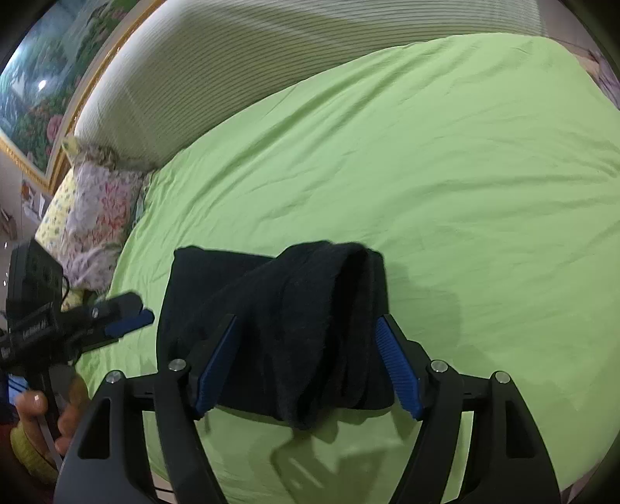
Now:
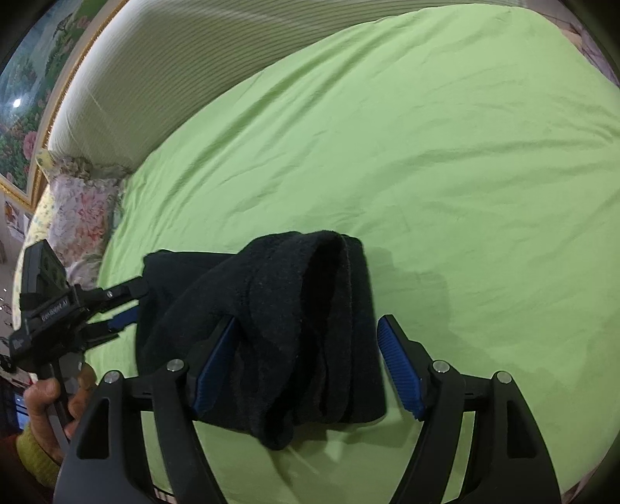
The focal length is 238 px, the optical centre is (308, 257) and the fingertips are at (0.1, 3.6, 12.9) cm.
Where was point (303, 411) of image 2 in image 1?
[326, 396]
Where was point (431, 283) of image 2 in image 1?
[438, 295]
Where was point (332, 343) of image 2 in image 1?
[355, 340]
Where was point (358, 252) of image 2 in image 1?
[379, 265]
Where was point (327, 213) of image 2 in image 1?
[352, 227]
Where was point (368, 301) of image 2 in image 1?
[385, 306]
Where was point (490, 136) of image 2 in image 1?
[500, 169]
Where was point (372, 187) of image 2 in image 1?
[394, 208]
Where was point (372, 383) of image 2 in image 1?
[384, 376]
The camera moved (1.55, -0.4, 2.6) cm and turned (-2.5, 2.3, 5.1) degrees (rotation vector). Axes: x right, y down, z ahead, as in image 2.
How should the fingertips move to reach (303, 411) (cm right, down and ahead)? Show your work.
In image 1: (326, 396)
Lens distortion: too large to triangulate
Depth ~ 12.3 cm
Right of the camera ~ -0.3 cm
Down from the camera ~ 9.4 cm
From the fingertips = (right, down, depth) - fingertips = (-0.3, 9.4, 12.3) - (0.1, 3.6, 12.9) = (-0.4, 5.8, -0.6) cm
If I closed now, would that point be between the fingertips? no
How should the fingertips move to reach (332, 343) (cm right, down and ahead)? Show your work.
In image 1: (355, 340)
Lens distortion: small
Corrected for the turn = (355, 340) rotated by (2.5, -2.3, -5.1) degrees = (351, 324)
Parallax in x = 351 - 332 = 19 px
Pixels from centre = 351 - 308 = 43 px
Depth = (focal length * move right - pixels from centre * move ahead) / parallax = (238 * 1.55 - 43 * 2.6) / 19 = (368.9 - 111.8) / 19 = 257.1 / 19 = 13.5 cm
Right of the camera ~ 1.5 cm
Down from the camera ~ 5.2 cm
From the fingertips = (right, down, depth) - fingertips = (1.5, 5.2, 13.5) - (0.1, 3.6, 12.9) = (1.4, 1.6, 0.6) cm
If I closed now, would that point be between the fingertips? maybe
